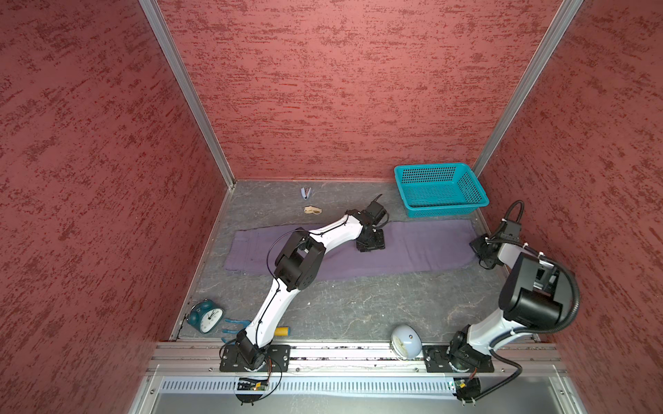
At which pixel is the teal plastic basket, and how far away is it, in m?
(440, 188), 1.214 m
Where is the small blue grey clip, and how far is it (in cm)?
(305, 191), 117.1 cm
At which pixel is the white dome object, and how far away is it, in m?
(405, 339), 0.716 m
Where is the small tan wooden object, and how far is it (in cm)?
(309, 209), 110.4 cm
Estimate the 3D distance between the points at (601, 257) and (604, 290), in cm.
8.3
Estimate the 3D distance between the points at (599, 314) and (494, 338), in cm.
33.1
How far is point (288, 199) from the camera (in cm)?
117.5
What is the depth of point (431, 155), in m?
1.152
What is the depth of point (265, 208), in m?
1.140
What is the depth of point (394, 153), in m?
1.135
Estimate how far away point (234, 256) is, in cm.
94.1
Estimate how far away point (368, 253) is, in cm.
96.5
